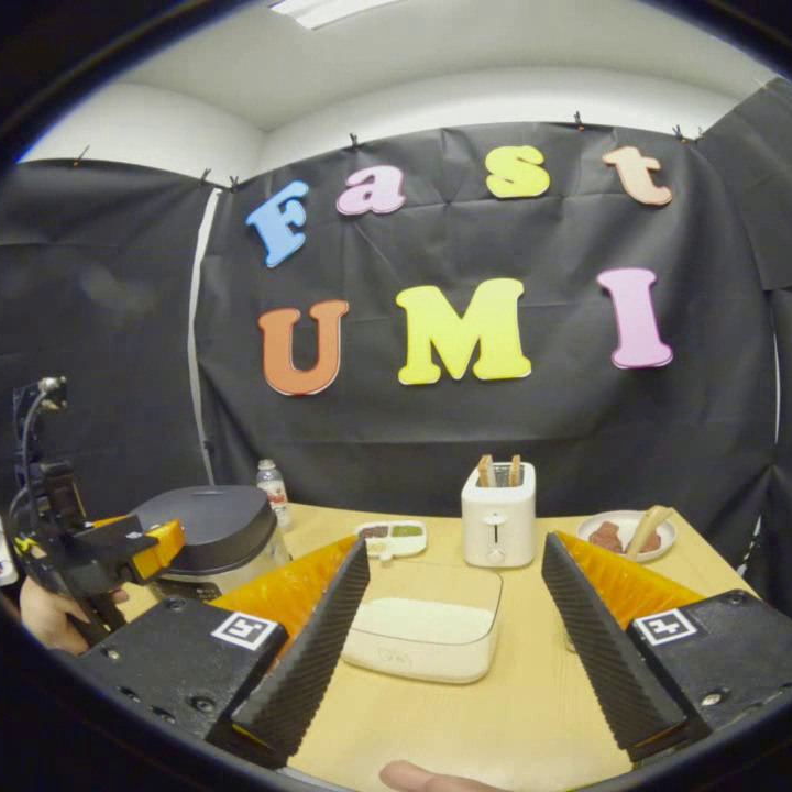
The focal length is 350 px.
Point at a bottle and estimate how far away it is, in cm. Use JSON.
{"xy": [270, 476], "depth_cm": 71.7}
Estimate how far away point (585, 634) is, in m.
0.083
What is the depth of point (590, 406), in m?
0.845
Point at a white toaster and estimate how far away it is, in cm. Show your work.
Position in the image: (499, 507)
Endpoints: (462, 514), (534, 514)
Apparent size = 534 - 462 = 72 px
Actual size ~ 12.2 cm
Depth = focal length * actual size / apparent size = 350 * 12.2 / 72 = 59.3 cm
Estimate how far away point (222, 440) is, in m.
1.007
